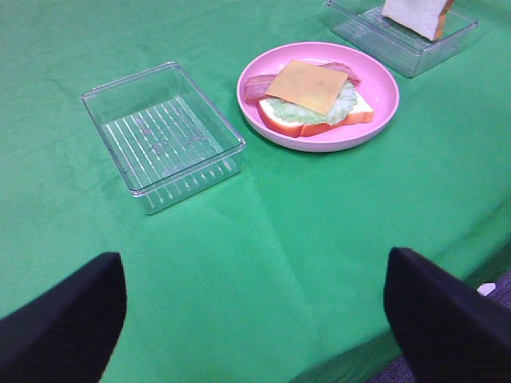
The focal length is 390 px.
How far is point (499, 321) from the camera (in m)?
0.08
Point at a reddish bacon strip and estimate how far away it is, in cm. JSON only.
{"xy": [256, 85], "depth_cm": 53.3}
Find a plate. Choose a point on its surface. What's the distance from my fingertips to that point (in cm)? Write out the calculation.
Where the fingertips would meet: pixel (253, 277), depth: about 12.1 cm
Plate: pixel (378, 88), depth: about 54.0 cm
Ahead = object depth - fingertip depth = 54.0 - 12.1 = 41.9 cm
Right of the fingertips: about 17.1 cm
Down from the fingertips: about -14.9 cm
Straight-line distance = sqrt(ahead^2 + right^2 + down^2) = sqrt(41.9^2 + 17.1^2 + (-14.9)^2) = 47.6 cm
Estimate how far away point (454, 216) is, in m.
0.42
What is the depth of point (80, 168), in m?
0.48
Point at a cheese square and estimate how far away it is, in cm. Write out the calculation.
Pixel: (304, 84)
Edge pixels: (278, 74), (338, 95)
Apparent size = sqrt((338 - 278)^2 + (95 - 74)^2) = 64 px
Actual size: about 8.6 cm
Distance = focal length * actual size / apparent size = 390 * 8.6 / 64 = 52.4 cm
